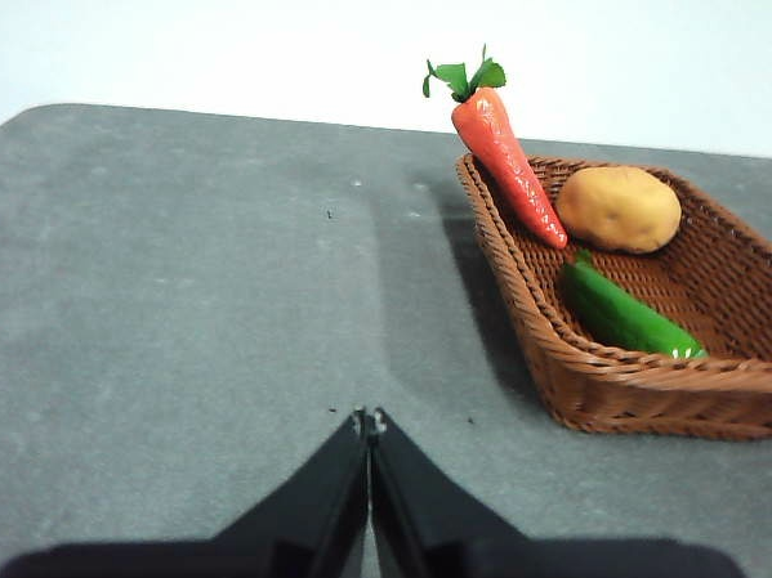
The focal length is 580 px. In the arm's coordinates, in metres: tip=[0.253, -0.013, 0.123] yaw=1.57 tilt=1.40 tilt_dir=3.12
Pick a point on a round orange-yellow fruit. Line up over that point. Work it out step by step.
Round orange-yellow fruit: pixel (616, 207)
Going straight down, the gripper lands: below the picture
Error right in the picture ≈ 0.194 m
Error up in the picture ≈ 0.317 m
Picture right, in the arm's axes = (cos(yaw), sin(yaw)) = (cos(1.57), sin(1.57)) = (0.001, 1.000)
Picture up, in the arm's axes = (-sin(yaw), cos(yaw)) = (-1.000, 0.001)
Move = error right × picture right + error up × picture up = 0.194 × (0.001, 1.000) + 0.317 × (-1.000, 0.001) = (-0.317, 0.194) m
Target = tip + move = (0.253, -0.013) + (-0.317, 0.194) = (-0.064, 0.181) m
Length of the move = √((-0.317)² + 0.194²) = 0.372 m
Lined up before the move (within 0.02 m)? 0.372 ≥ 0.02, so no
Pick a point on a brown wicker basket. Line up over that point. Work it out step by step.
Brown wicker basket: pixel (616, 379)
Going straight down, the gripper lands: below the picture
Error right in the picture ≈ 0.113 m
Error up in the picture ≈ 0.101 m
Picture right, in the arm's axes = (cos(yaw), sin(yaw)) = (cos(1.57), sin(1.57)) = (0.001, 1.000)
Picture up, in the arm's axes = (-sin(yaw), cos(yaw)) = (-1.000, 0.001)
Move = error right × picture right + error up × picture up = 0.113 × (0.001, 1.000) + 0.101 × (-1.000, 0.001) = (-0.101, 0.113) m
Target = tip + move = (0.253, -0.013) + (-0.101, 0.113) = (0.152, 0.100) m
Length of the move = √((-0.101)² + 0.113²) = 0.152 m
Lined up before the move (within 0.02 m)? 0.152 ≥ 0.02, so no
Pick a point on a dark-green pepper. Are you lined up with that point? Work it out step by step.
Dark-green pepper: pixel (624, 314)
Going straight down, the gripper lands: below the picture
Error right in the picture ≈ 0.155 m
Error up in the picture ≈ 0.186 m
Picture right, in the arm's axes = (cos(yaw), sin(yaw)) = (cos(1.57), sin(1.57)) = (0.001, 1.000)
Picture up, in the arm's axes = (-sin(yaw), cos(yaw)) = (-1.000, 0.001)
Move = error right × picture right + error up × picture up = 0.155 × (0.001, 1.000) + 0.186 × (-1.000, 0.001) = (-0.186, 0.155) m
Target = tip + move = (0.253, -0.013) + (-0.186, 0.155) = (0.067, 0.142) m
Length of the move = √((-0.186)² + 0.155²) = 0.242 m
Lined up (within 0.02 m)? 0.242 ≥ 0.02, so no
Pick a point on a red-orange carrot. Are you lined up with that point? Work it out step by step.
Red-orange carrot: pixel (508, 161)
Going straight down, the gripper lands: below the picture
Error right in the picture ≈ 0.114 m
Error up in the picture ≈ 0.352 m
Picture right, in the arm's axes = (cos(yaw), sin(yaw)) = (cos(1.57), sin(1.57)) = (0.001, 1.000)
Picture up, in the arm's axes = (-sin(yaw), cos(yaw)) = (-1.000, 0.001)
Move = error right × picture right + error up × picture up = 0.114 × (0.001, 1.000) + 0.352 × (-1.000, 0.001) = (-0.352, 0.114) m
Target = tip + move = (0.253, -0.013) + (-0.352, 0.114) = (-0.099, 0.101) m
Length of the move = √((-0.352)² + 0.114²) = 0.370 m
Lined up (within 0.02 m)? 0.370 ≥ 0.02, so no
